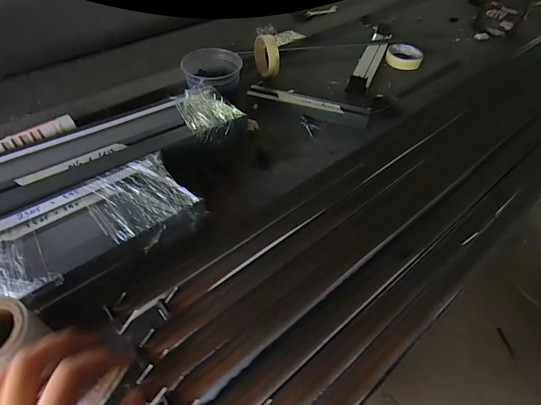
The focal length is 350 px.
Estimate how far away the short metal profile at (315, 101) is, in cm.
69.1
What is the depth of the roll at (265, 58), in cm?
75.5
